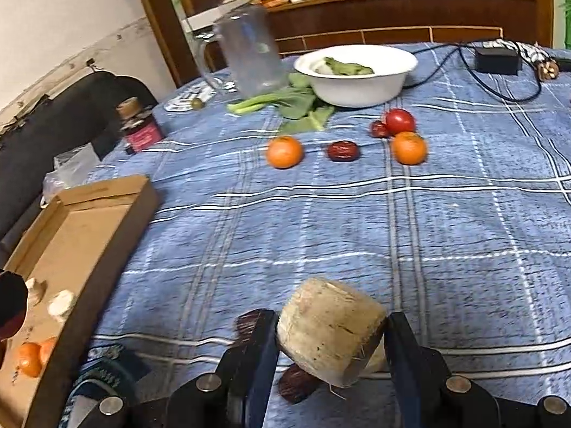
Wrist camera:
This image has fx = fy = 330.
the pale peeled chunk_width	33mm
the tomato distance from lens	318mm
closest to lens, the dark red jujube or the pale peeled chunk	the pale peeled chunk
